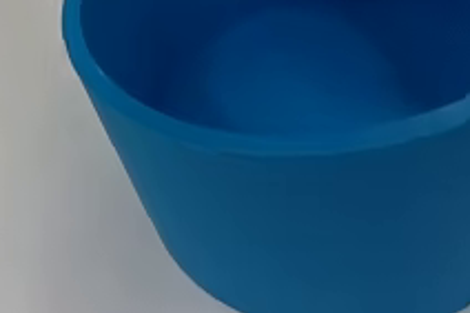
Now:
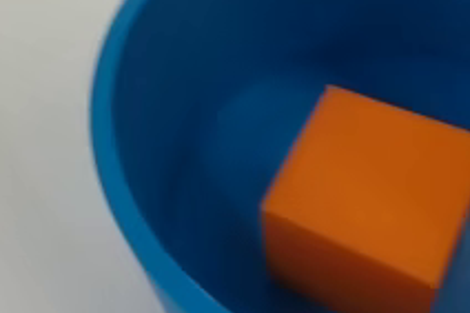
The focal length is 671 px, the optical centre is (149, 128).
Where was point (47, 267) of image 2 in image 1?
[67, 141]
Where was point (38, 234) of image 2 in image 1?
[67, 117]
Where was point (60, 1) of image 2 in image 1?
out of view
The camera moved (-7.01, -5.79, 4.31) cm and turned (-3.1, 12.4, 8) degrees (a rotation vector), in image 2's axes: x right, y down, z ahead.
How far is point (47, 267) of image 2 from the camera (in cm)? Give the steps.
Same point in image 1: (67, 141)
Lens distortion: small
With the camera's turn undone = (67, 141) rotated by (3.1, -12.4, -8) degrees = (-86, 127)
Parallax in y = 127 − 267 = -140 px
Pixels from centre = 127 − 128 = -1 px
Depth = (focal length × move down − pixels from centre × move ahead) / parallax = (671 × (-5.79) − (-1) × 4.31) / (-140) = (-3885.09 − (-4.31)) / (-140) = -3880.78 / (-140) = 27.7 cm
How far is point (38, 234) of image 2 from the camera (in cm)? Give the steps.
Same point in image 1: (67, 117)
Lens distortion: small
With the camera's turn undone = (67, 117) rotated by (3.1, -12.4, -8) degrees = (-90, 102)
Parallax in y = 102 − 234 = -132 px
Pixels from centre = 102 − 128 = -26 px
Depth = (focal length × move down − pixels from centre × move ahead) / parallax = (671 × (-5.79) − (-26) × 4.31) / (-132) = (-3885.09 − (-112.06)) / (-132) = -3773.03 / (-132) = 28.6 cm
